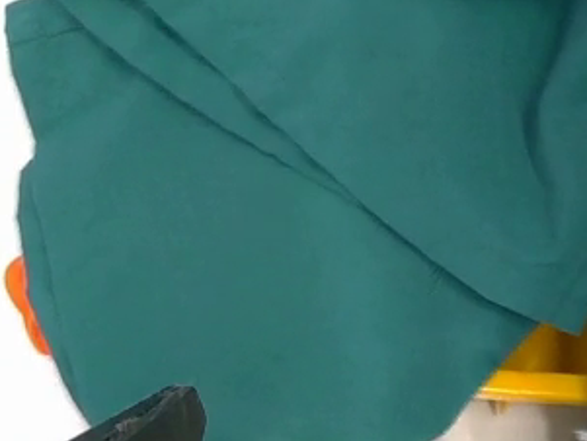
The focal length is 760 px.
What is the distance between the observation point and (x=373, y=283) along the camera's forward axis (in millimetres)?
304

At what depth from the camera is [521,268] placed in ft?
0.93

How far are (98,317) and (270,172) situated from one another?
95 millimetres

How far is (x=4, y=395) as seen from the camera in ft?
1.29

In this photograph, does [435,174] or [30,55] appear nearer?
[435,174]

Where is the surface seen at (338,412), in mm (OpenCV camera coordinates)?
(18, 80, 311)

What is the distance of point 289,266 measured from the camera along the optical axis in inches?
12.32

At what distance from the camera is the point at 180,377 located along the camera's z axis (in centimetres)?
32.1

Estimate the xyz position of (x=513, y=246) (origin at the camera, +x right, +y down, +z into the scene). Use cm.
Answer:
(8.4, 1.0, 28.5)

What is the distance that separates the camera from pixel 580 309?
0.922ft

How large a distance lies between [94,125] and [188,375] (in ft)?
0.38

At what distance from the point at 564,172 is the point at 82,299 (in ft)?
0.67

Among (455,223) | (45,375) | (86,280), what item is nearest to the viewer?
(455,223)

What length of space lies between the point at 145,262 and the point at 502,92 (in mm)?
162

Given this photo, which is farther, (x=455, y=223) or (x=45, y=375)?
(x=45, y=375)

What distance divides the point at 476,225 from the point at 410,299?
0.04 metres

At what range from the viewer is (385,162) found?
0.30 m

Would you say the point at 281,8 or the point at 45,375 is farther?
the point at 45,375

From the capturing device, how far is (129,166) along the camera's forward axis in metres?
0.34

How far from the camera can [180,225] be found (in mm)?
327

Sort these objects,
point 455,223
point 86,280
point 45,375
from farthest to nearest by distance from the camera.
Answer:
point 45,375 > point 86,280 > point 455,223

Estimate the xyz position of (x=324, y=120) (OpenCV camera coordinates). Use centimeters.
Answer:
(1.3, -4.0, 31.2)

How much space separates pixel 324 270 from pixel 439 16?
11.1cm
